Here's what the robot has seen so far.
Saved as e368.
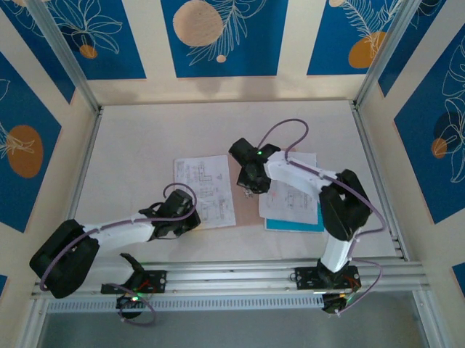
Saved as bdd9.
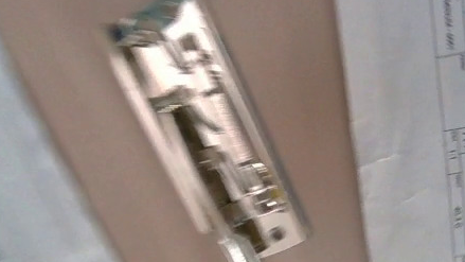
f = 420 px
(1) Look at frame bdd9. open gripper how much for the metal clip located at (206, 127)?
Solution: 0.041 m
